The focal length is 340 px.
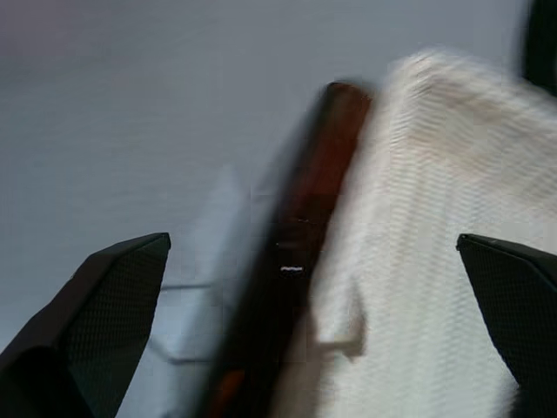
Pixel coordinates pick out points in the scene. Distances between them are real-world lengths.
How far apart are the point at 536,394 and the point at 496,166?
21.8 cm

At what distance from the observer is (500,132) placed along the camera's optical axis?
231 millimetres

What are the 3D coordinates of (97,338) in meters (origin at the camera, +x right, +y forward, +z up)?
(-0.037, 0.071, -0.026)

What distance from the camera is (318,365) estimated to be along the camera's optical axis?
0.148 m

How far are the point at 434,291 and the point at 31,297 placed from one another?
574 millimetres

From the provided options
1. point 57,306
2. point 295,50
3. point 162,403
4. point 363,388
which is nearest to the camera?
point 57,306

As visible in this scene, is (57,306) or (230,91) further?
(230,91)

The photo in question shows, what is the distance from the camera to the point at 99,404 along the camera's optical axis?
0.070 m

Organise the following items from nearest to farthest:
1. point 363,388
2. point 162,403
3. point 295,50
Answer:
point 363,388 → point 162,403 → point 295,50

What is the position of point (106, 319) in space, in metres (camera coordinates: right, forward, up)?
(-0.037, 0.074, -0.023)

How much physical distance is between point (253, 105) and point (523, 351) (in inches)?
25.55

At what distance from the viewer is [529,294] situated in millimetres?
74

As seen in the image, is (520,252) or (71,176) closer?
(520,252)

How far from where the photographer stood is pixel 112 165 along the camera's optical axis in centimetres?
60.3

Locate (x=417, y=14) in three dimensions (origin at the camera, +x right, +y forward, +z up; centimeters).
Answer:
(32.8, 78.4, 46.2)

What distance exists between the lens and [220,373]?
196 mm

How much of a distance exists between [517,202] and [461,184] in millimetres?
48

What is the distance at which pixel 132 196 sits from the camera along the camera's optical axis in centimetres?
59.1

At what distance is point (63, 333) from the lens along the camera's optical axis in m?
0.061

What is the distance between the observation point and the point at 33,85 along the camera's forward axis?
0.635m

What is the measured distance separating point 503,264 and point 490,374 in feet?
0.622

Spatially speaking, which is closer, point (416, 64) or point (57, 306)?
point (57, 306)

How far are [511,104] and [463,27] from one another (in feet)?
2.399
